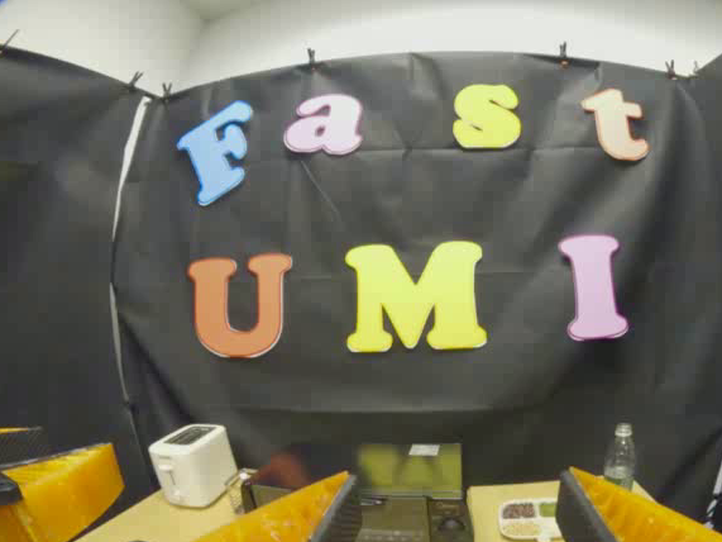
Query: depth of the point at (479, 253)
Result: 1026 millimeters.
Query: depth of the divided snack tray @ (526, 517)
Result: 576 millimeters.
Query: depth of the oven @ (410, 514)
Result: 464 millimeters.
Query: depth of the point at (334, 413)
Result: 988 millimeters.
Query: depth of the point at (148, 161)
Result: 1142 millimeters.
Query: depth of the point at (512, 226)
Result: 1026 millimeters.
